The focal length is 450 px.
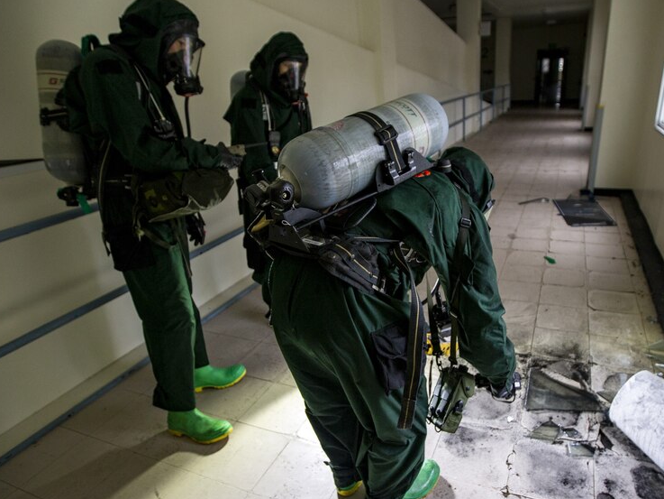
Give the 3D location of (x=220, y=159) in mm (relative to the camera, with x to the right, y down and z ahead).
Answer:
(-440, -361, 1937)

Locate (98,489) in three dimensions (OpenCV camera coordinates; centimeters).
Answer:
(-92, 97, 188)

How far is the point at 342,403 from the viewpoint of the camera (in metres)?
1.42

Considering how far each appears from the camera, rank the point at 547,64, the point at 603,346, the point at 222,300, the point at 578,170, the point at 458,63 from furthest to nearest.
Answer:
the point at 547,64 → the point at 458,63 → the point at 578,170 → the point at 222,300 → the point at 603,346

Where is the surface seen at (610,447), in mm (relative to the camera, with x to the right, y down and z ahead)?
(1151, 816, 1665)

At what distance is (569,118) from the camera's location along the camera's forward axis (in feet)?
39.8

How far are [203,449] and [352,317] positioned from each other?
129cm

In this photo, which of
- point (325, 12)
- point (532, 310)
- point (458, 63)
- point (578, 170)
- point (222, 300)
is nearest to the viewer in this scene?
point (532, 310)

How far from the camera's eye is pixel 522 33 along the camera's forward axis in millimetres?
17102

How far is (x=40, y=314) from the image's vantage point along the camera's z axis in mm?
2328

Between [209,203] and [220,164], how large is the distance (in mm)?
194

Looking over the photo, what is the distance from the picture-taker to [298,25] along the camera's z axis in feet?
13.3

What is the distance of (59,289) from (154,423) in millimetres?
816

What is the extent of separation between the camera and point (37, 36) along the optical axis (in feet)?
7.48

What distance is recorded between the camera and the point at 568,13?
1430cm

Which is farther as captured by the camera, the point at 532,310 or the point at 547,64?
the point at 547,64

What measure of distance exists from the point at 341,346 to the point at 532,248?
10.3 ft

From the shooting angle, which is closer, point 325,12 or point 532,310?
point 532,310

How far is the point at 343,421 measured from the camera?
1.45 meters

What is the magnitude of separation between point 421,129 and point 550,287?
2291mm

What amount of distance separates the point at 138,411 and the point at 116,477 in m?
0.41

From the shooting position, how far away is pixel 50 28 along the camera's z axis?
2321 millimetres

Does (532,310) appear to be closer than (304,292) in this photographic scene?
No
